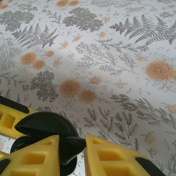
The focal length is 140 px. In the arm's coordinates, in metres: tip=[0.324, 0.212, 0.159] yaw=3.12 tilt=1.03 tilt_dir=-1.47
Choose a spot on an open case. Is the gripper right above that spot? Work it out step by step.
Open case: at (45, 122)
Going straight down, the gripper lands at: (72, 142)
Error right in the image ≈ -0.016 m
Error up in the image ≈ 0.013 m
Image right, in the arm's axes = (cos(yaw), sin(yaw)) = (cos(3.12), sin(3.12)) = (-1.000, 0.022)
Image up, in the arm's axes = (-sin(yaw), cos(yaw)) = (-0.022, -1.000)
Move = error right · image right + error up · image up = -0.016 · (-1.000, 0.022) + 0.013 · (-0.022, -1.000) = (0.016, -0.013) m
Target = tip + move = (0.324, 0.212) + (0.016, -0.013) = (0.340, 0.199) m
Distance to move = √(0.016² + (-0.013)²) = 0.021 m
Lined up (within 0.02 m)? 0.021 ≥ 0.02, so no
